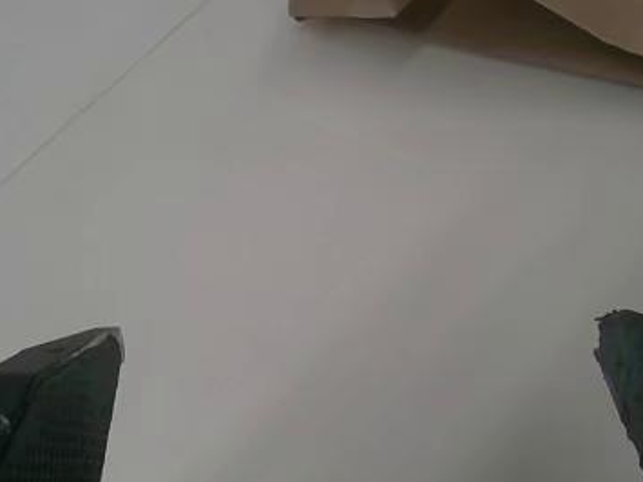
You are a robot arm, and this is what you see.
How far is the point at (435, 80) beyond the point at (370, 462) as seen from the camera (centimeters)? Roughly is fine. 6
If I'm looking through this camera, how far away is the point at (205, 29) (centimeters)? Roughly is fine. 27
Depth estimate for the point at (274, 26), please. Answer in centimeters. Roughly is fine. 26
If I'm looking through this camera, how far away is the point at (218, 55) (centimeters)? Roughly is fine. 26
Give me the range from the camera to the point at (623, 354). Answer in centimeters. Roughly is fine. 9
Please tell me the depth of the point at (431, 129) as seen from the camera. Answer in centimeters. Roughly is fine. 21
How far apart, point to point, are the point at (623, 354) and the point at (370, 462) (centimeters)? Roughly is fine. 8
